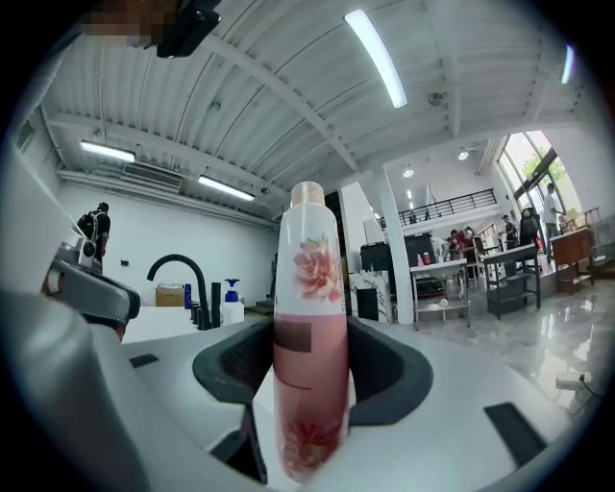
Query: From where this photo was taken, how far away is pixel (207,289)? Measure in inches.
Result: 120.4
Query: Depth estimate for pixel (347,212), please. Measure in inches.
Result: 118.3
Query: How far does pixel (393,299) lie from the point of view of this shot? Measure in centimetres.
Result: 210.8
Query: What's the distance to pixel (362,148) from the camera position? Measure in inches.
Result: 89.3
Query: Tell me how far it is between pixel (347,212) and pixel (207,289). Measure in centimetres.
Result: 377.2
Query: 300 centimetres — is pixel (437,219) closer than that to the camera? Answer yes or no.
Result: no
